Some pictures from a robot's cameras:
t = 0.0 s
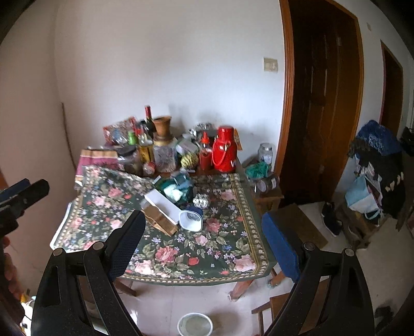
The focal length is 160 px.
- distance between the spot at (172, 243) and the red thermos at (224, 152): 386 mm.
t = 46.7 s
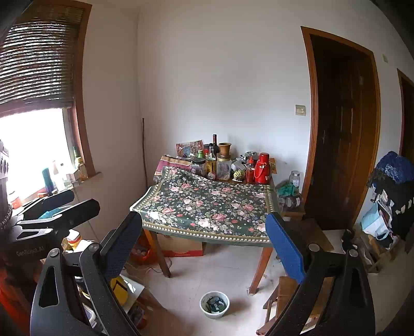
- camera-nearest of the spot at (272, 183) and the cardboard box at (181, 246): The spot at (272, 183).
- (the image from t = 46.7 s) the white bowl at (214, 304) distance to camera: 766 mm.
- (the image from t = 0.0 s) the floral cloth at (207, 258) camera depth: 369 mm.
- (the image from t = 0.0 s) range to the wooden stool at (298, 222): 732 mm.
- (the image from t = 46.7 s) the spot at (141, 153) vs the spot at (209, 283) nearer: The spot at (209, 283).
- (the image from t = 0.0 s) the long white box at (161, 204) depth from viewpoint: 502 mm.
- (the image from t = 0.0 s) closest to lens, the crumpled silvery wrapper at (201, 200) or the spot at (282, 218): The crumpled silvery wrapper at (201, 200).
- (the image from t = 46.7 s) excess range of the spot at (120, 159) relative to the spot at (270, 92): 184 mm.
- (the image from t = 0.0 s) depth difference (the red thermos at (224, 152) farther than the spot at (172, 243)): 208 mm.
